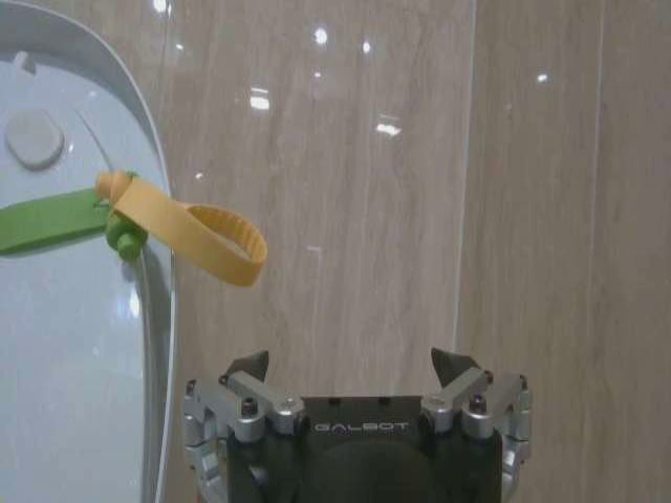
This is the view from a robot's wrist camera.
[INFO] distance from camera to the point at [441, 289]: 69.8 centimeters
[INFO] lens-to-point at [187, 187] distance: 62.3 centimeters
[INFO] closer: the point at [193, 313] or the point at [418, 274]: the point at [193, 313]
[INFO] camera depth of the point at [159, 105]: 63.5 centimeters
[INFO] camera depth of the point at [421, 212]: 70.3 centimeters
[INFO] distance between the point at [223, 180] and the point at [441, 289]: 46.4 centimeters
